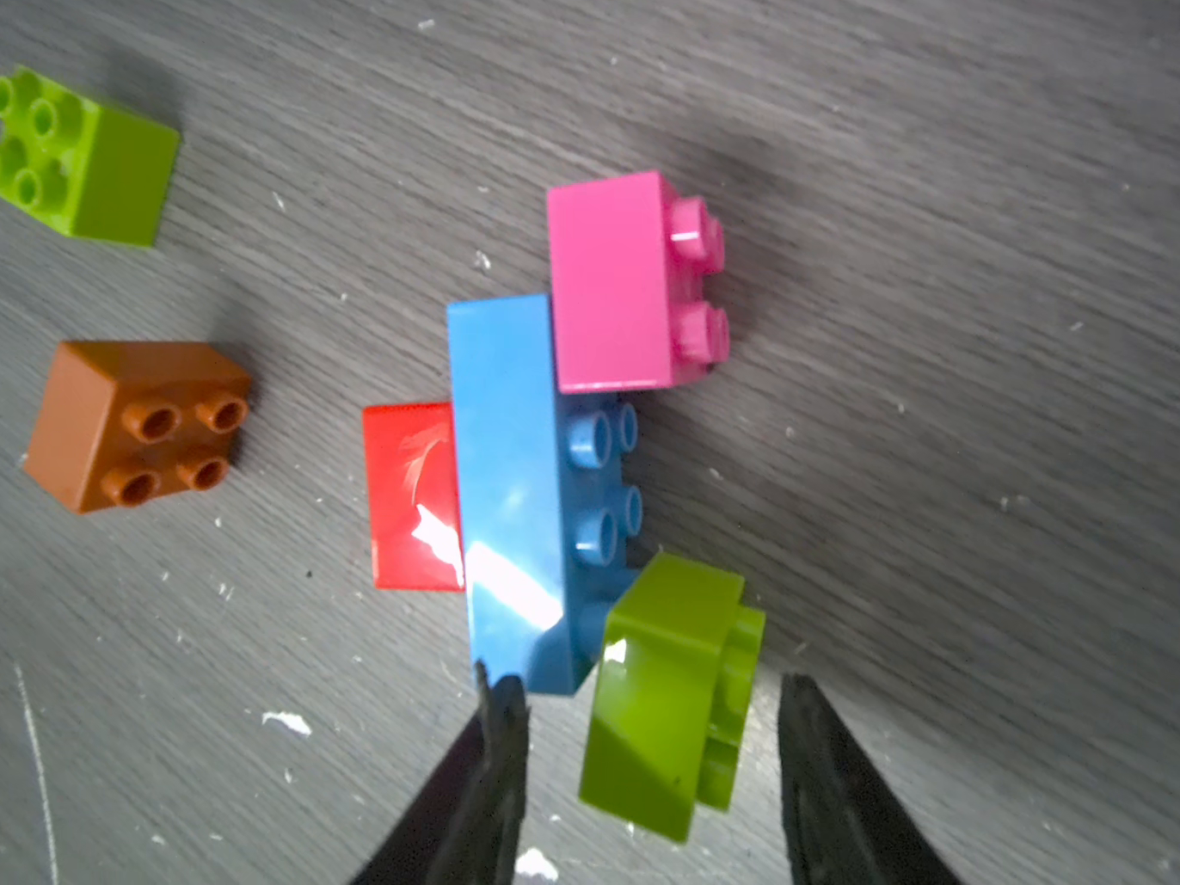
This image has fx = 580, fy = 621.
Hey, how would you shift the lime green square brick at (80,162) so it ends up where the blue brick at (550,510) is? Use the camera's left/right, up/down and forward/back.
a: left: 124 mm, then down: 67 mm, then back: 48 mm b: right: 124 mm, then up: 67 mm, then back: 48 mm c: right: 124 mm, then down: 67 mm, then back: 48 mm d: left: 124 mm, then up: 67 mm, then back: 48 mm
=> c
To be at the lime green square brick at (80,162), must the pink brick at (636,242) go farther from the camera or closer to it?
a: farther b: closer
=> a
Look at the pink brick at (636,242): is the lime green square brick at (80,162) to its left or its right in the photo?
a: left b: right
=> a
